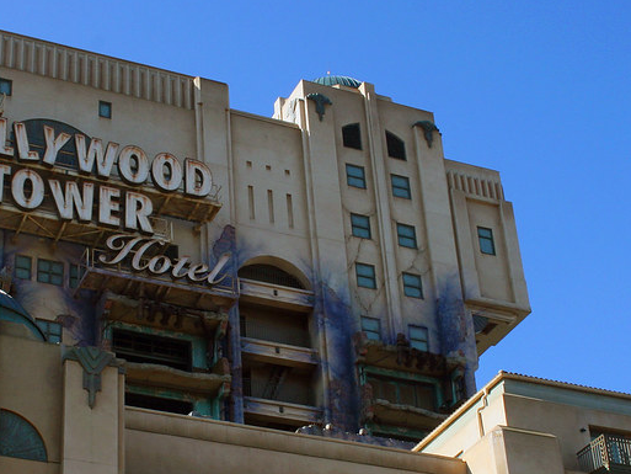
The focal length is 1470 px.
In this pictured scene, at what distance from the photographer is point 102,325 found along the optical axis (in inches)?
2265

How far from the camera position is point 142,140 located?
211 feet

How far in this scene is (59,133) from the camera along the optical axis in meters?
61.0

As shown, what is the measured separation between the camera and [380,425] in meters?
61.6

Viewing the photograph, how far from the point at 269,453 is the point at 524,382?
29.9 feet

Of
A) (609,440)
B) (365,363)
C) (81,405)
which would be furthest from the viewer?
(365,363)

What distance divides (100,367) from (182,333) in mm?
22758

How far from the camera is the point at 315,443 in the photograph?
44.1 metres

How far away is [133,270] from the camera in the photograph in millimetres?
58452

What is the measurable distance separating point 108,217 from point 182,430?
62.1 ft

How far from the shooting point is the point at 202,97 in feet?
222

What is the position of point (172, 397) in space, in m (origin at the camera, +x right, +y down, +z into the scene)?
(-5.72, 6.41, 58.52)

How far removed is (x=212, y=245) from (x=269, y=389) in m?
6.64

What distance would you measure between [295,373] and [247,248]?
19.1 feet

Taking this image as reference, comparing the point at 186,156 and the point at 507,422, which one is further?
the point at 186,156

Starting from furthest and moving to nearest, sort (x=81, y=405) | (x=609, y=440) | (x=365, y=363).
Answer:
(x=365, y=363) → (x=609, y=440) → (x=81, y=405)

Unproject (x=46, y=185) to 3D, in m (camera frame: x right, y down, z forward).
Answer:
(-10.86, -2.09, 58.95)

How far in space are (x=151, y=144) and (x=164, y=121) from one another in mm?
1740

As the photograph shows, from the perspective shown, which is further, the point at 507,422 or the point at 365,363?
the point at 365,363

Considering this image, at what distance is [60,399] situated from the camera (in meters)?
36.8

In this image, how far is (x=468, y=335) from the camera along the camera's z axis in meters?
66.1

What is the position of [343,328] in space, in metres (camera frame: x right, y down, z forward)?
(1.23, 3.95, 63.85)

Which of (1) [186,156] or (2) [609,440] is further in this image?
(1) [186,156]
